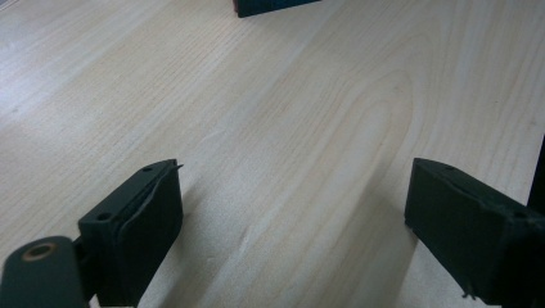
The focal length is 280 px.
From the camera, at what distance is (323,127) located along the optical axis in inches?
5.09

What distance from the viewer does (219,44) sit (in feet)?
0.506

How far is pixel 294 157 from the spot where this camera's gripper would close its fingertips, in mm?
11

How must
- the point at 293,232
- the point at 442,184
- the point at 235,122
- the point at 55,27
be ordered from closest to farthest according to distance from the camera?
1. the point at 442,184
2. the point at 293,232
3. the point at 235,122
4. the point at 55,27

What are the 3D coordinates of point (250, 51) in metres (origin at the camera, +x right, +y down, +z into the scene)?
(-0.012, -0.056, 0.152)

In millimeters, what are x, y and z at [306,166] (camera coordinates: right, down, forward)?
(15, 5, 120)

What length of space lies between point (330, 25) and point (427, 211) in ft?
0.406

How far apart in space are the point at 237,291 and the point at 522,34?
20.7cm

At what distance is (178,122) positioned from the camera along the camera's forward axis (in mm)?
130

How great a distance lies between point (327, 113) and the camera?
0.437 ft

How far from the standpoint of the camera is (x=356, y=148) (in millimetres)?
124

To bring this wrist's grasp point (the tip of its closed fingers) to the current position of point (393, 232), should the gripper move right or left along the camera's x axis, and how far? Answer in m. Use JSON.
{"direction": "right", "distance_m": 0.037}

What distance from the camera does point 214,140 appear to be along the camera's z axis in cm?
12.5

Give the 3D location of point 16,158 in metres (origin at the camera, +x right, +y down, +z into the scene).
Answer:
(-0.110, 0.002, 0.119)

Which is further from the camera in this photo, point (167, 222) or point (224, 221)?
point (224, 221)

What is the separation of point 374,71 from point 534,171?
83mm

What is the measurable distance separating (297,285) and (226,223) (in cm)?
3.4

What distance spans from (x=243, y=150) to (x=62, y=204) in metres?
0.076

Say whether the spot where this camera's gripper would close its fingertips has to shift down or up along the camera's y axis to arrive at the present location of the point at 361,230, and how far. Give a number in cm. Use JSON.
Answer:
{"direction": "down", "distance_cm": 2.3}

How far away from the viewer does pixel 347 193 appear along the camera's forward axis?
114mm

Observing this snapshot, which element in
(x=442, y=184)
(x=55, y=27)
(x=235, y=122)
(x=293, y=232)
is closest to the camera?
(x=442, y=184)

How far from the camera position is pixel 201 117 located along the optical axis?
0.131m

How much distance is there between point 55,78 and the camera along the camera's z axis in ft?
0.462

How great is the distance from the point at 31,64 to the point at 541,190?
249 mm

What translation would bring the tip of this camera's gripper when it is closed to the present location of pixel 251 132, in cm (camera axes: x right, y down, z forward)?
(-2.0, -1.6, 1.5)

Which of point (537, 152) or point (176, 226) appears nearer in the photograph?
point (176, 226)

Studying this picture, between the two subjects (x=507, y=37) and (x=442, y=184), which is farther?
(x=507, y=37)
